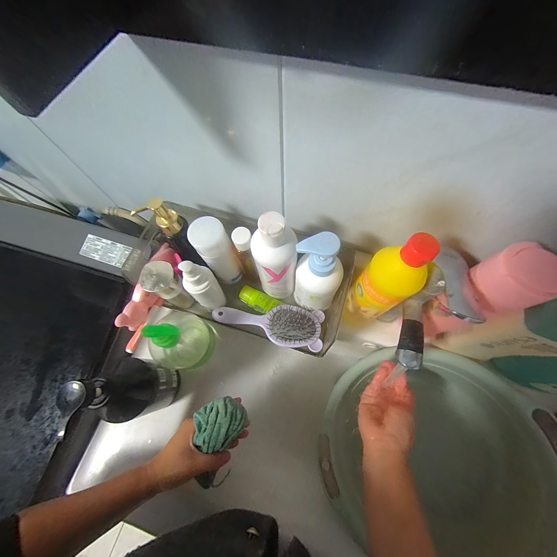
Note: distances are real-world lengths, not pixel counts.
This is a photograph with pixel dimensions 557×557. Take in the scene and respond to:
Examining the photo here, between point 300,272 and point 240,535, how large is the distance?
28.8 centimetres

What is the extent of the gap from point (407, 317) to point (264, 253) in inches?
8.02

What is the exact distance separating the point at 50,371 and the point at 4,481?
0.15 metres

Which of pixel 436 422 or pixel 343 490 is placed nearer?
pixel 343 490

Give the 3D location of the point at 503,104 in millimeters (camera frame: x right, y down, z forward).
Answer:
(165, -128, 177)

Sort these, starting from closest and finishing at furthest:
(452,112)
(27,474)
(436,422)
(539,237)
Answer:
(452,112), (539,237), (27,474), (436,422)

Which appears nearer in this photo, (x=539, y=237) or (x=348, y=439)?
(x=539, y=237)

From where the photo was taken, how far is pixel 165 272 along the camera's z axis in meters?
0.34

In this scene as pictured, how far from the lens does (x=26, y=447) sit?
0.34 metres

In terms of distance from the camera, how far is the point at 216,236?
1.048ft

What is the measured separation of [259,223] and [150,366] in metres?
0.25

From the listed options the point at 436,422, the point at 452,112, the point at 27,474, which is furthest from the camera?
the point at 436,422

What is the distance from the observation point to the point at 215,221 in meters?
0.32

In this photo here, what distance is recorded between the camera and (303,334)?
1.262 feet

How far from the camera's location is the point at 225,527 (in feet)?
0.81

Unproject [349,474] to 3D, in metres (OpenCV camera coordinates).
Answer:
(0.109, 0.300, 0.370)

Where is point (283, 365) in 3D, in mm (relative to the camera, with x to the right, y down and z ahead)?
(10, 187, 519)

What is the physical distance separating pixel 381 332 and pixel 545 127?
1.042 ft

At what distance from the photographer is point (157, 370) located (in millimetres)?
341

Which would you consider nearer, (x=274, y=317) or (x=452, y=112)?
(x=452, y=112)

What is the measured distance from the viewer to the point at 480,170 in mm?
228

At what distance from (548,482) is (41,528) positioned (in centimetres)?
59.4

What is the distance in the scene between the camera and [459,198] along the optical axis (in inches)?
10.26
